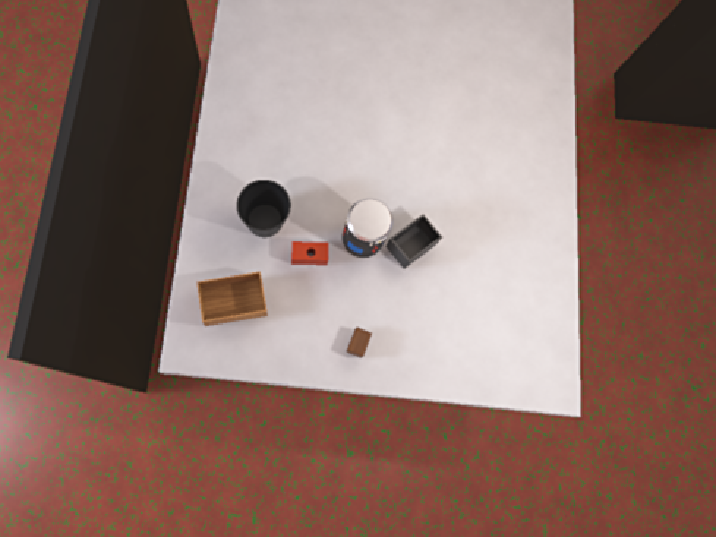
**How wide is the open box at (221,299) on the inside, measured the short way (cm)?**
6.3 centimeters

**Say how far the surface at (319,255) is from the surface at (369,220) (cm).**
11.3 centimeters

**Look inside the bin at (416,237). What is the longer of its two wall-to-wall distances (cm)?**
6.8 centimeters

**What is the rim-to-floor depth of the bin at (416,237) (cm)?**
4.7 centimeters

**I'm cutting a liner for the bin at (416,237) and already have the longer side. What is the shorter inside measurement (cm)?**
4.6 centimeters

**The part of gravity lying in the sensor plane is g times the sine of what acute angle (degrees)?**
15 degrees

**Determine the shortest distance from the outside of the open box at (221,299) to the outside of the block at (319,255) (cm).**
5.7 centimeters

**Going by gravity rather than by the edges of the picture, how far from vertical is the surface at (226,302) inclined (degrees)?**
90 degrees

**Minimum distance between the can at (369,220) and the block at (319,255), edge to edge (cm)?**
2.8 centimeters

